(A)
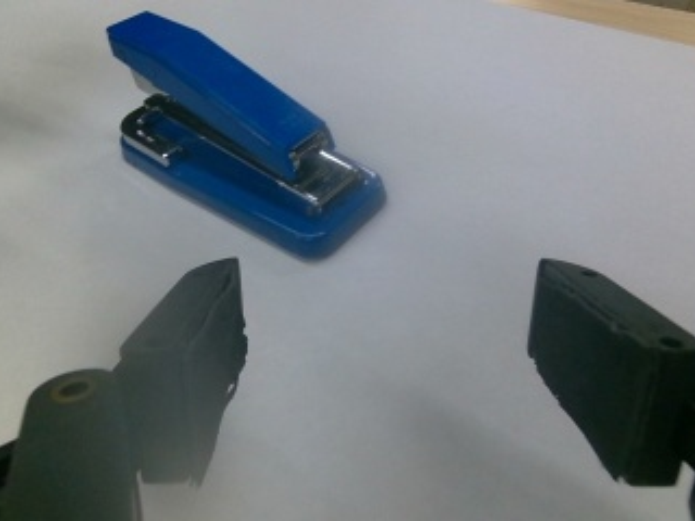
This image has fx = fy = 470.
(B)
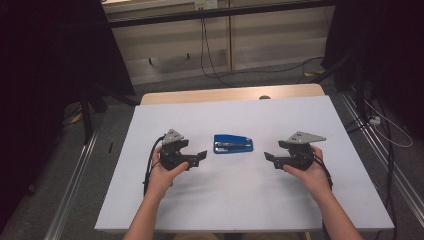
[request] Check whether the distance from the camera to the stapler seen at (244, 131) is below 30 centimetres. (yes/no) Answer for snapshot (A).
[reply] yes
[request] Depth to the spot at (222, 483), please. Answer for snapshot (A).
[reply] 12.9 centimetres
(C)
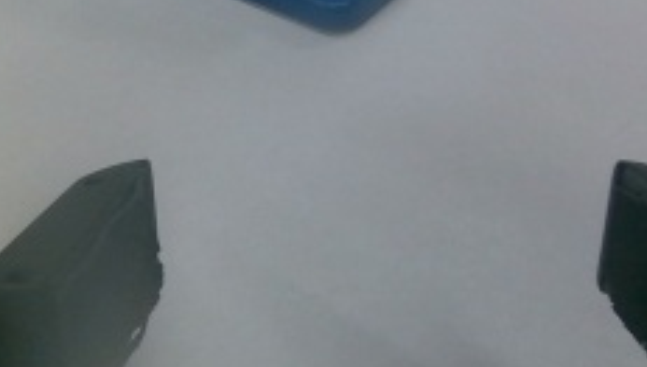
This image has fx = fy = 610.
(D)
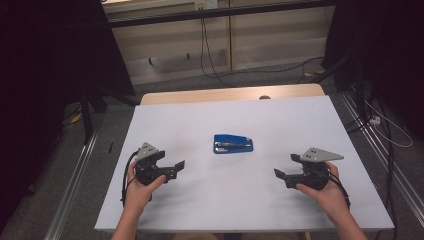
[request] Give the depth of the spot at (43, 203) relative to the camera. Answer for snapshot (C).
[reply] 17.3 centimetres
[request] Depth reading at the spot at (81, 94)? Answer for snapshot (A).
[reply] 28.1 centimetres
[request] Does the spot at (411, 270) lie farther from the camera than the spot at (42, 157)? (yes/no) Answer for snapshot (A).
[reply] no
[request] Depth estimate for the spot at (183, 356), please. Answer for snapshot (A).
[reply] 6.7 centimetres
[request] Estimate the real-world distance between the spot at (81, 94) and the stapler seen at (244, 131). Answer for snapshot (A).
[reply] 16.8 centimetres
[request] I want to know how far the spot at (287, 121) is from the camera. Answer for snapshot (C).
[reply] 18.6 centimetres
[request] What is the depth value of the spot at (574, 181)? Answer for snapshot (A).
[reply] 19.9 centimetres
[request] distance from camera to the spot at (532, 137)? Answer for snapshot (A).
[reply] 22.2 centimetres
